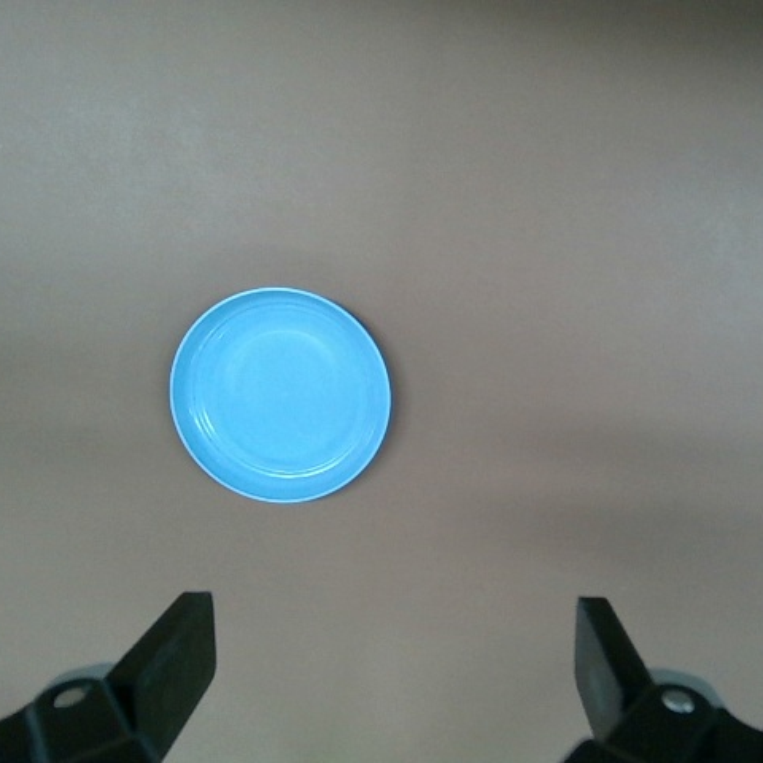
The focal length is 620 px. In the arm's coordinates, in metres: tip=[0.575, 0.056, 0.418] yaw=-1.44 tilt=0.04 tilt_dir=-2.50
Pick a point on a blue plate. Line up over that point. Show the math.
Blue plate: at (280, 388)
Going straight down, the gripper lands at: (415, 379)
Error right in the image ≈ -0.125 m
Error up in the image ≈ -0.006 m
Image right, in the arm's axes = (cos(yaw), sin(yaw)) = (cos(-1.44), sin(-1.44)) = (0.130, -0.991)
Image up, in the arm's axes = (-sin(yaw), cos(yaw)) = (0.991, 0.130)
Move = error right · image right + error up · image up = -0.125 · (0.130, -0.991) + (-0.006) · (0.991, 0.130) = (-0.022, 0.123) m
Target = tip + move = (0.575, 0.056) + (-0.022, 0.123) = (0.553, 0.179) m
Distance to move = √((-0.022)² + 0.123²) = 0.125 m
Lined up before moving (within 0.02 m)? 0.125 ≥ 0.02, so no
